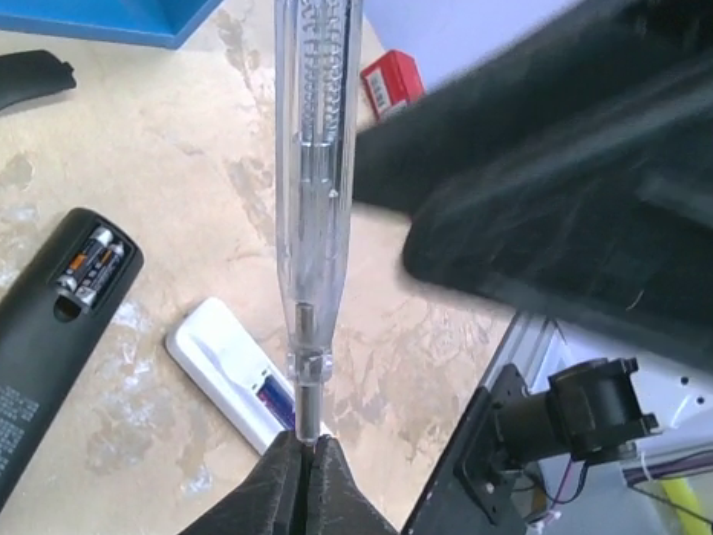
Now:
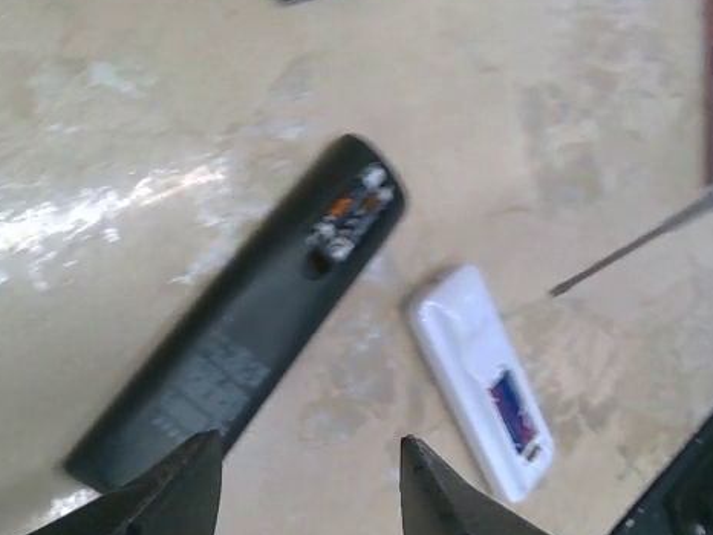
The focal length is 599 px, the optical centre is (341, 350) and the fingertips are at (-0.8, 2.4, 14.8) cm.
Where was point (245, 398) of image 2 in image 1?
[21, 431]
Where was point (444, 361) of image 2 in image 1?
[211, 378]
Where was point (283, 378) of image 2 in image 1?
[59, 413]
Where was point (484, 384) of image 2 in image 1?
[251, 390]
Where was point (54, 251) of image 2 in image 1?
out of view
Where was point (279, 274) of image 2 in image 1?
[32, 322]
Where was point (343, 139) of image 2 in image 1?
[72, 212]
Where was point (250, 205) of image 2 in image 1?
out of view
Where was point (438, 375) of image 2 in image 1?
[209, 392]
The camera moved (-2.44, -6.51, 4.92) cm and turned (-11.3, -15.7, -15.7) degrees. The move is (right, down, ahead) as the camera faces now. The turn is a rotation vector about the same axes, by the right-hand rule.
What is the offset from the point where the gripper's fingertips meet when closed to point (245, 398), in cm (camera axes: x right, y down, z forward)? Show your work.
Same point in image 1: (21, 431)
Lens distortion: small
With the camera's turn undone = (21, 431) rotated by (11.3, 15.7, 15.7) degrees = (213, 251)
Disparity in y = 251 - 398 = -147 px
Pixels from centre = 251 - 350 = -99 px
Depth = (focal length * move down - pixels from centre * move ahead) / disparity = (599 * (-6.51) - (-99) * 4.92) / (-147) = (-3899.49 - (-487.08)) / (-147) = -3412.41 / (-147) = 23.2 cm
Right of the camera = (x - centre x) * depth / focal length = (245 - 341) * 23.2 / 599 = -3.7 cm
Down from the camera = (y - centre y) * depth / focal length = (398 - 350) * 23.2 / 599 = 1.9 cm
Offset = (right, down, depth) - fingertips = (-3.7, 1.9, 23.2) - (-0.8, 2.4, 14.8) = (-2.9, -0.5, 8.4) cm
Between the fingers? no
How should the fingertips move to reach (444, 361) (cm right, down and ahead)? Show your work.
Same point in image 1: (211, 378)
Lens distortion: small
With the camera's turn undone = (211, 378) rotated by (11.3, 15.7, 15.7) degrees = (389, 247)
Disparity in y = 247 - 361 = -114 px
Pixels from centre = 247 - 350 = -103 px
Depth = (focal length * move down - pixels from centre * move ahead) / disparity = (599 * (-6.51) - (-103) * 4.92) / (-114) = (-3899.49 - (-506.76)) / (-114) = -3392.73 / (-114) = 29.8 cm
Right of the camera = (x - centre x) * depth / focal length = (444 - 341) * 29.8 / 599 = 5.1 cm
Down from the camera = (y - centre y) * depth / focal length = (361 - 350) * 29.8 / 599 = 0.5 cm
Offset = (right, down, depth) - fingertips = (5.1, 0.5, 29.8) - (-0.8, 2.4, 14.8) = (5.9, -1.9, 15.0) cm
Between the fingers? no
